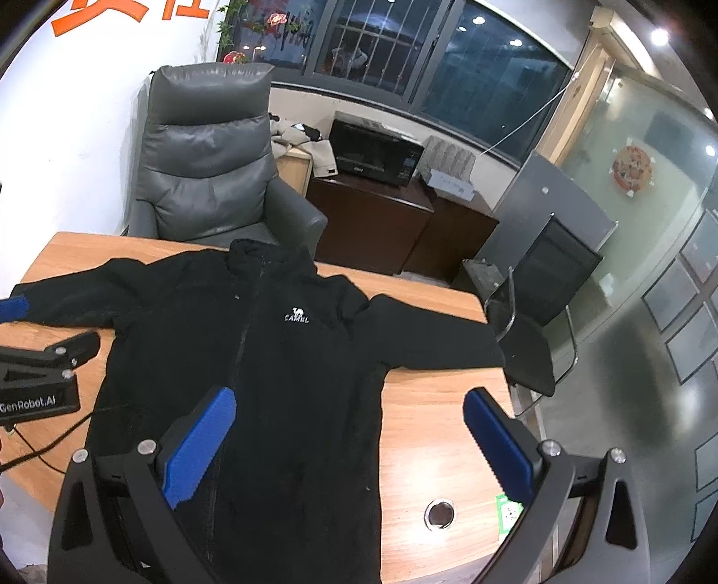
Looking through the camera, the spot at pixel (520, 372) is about 1.068 meters away.
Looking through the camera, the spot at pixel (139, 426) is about 0.294 meters away.
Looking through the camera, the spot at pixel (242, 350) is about 0.449 meters away.
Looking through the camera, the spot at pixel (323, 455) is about 0.372 meters away.
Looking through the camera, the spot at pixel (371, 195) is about 1.361 meters away.
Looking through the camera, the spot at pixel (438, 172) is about 1.491 meters away.
